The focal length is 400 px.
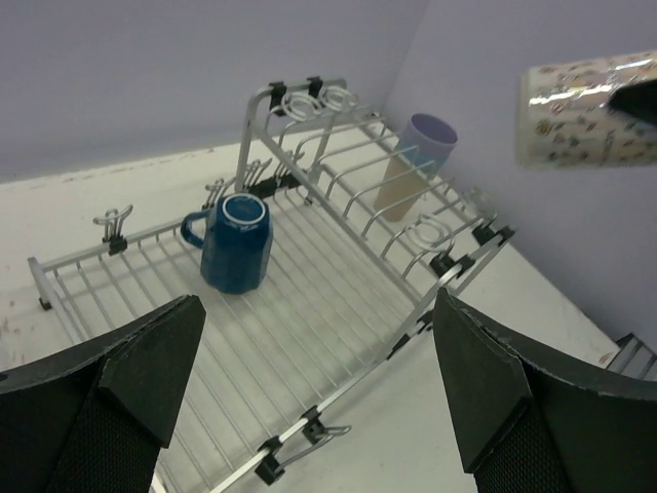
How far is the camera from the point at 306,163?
797 millimetres

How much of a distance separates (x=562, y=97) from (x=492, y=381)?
0.282 meters

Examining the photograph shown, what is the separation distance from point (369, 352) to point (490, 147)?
0.551 metres

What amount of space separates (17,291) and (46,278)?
11.7 cm

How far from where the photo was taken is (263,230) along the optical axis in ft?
1.452

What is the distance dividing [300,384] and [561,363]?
0.451 metres

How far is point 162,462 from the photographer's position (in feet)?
1.313

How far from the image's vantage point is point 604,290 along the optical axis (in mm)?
758

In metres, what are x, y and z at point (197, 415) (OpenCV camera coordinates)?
(-0.149, 0.180, 0.432)

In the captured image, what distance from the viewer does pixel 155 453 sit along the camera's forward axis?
4.42 inches

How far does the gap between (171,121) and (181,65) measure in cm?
10.2

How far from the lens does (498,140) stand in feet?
2.744

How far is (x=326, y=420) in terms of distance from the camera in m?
0.480

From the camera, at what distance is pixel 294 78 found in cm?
78.9

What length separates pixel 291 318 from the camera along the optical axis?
0.552m

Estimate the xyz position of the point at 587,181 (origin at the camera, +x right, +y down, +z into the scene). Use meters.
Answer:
(0.462, -0.125, 0.725)

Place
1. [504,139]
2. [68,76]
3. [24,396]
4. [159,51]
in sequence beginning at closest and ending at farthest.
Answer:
[24,396], [68,76], [159,51], [504,139]

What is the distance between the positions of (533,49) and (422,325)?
0.576m

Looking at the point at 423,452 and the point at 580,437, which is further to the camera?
the point at 423,452

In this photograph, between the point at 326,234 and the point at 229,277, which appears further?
the point at 326,234

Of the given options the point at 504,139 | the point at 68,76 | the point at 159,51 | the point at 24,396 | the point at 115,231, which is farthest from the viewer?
the point at 504,139

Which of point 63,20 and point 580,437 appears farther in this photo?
point 63,20

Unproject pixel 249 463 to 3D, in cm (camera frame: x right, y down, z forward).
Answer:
(-7.7, 19.3, 35.9)
